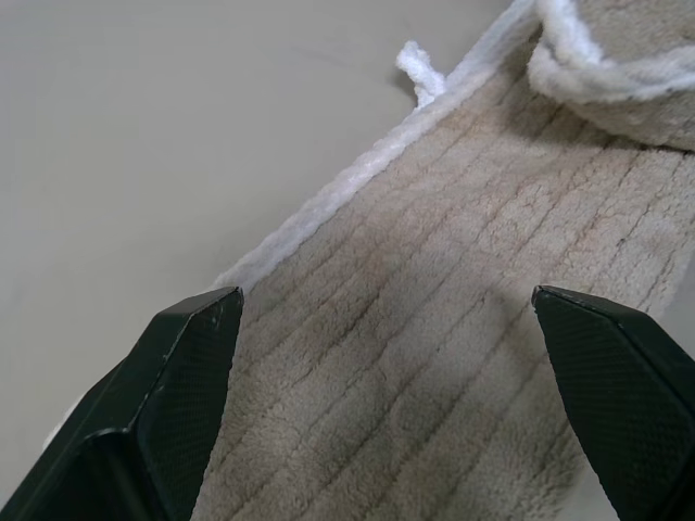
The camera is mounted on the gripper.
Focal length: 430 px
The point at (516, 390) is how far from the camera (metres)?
0.108m
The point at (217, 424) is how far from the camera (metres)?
0.083m
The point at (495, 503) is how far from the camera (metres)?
0.094m
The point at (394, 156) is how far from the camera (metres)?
0.160m
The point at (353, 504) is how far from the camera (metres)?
0.096m
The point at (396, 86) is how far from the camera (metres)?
0.204m
